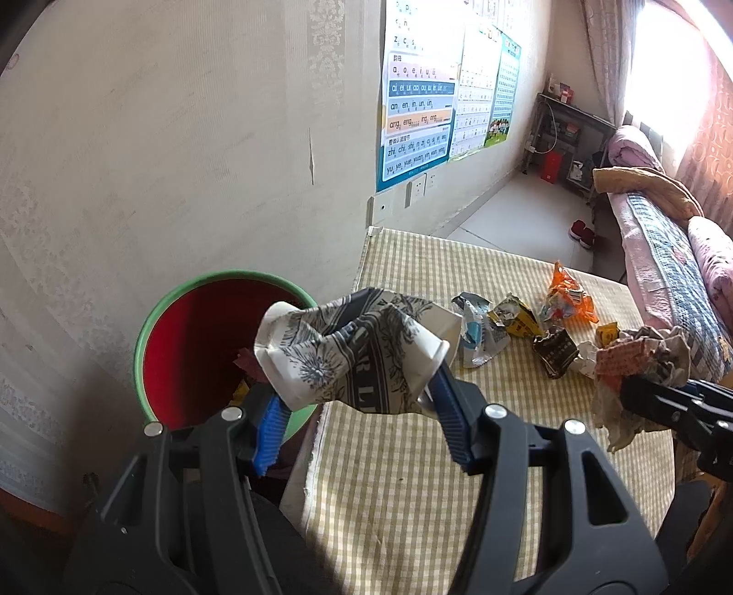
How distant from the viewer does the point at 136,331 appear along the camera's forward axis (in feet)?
1.145

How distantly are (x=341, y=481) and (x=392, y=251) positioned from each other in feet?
1.062

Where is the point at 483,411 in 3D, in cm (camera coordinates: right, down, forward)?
(3.6, 3.8, 7.5)

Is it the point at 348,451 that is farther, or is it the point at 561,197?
the point at 561,197

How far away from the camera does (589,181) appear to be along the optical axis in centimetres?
165.2

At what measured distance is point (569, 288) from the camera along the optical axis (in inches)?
12.06

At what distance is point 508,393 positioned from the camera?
0.886 ft

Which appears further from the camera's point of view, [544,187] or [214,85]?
[544,187]

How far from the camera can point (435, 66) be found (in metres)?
0.561

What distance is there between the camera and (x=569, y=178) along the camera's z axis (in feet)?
5.841

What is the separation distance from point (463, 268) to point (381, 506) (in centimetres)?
33.7

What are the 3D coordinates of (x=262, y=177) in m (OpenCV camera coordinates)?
(-0.168, -0.180, 0.417)

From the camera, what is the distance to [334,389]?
0.097 meters

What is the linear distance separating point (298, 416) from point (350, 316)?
164mm

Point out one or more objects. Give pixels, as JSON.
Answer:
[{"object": "bed", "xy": [669, 256]}]

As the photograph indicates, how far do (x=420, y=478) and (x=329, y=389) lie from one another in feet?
0.630

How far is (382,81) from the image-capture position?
1.568 feet
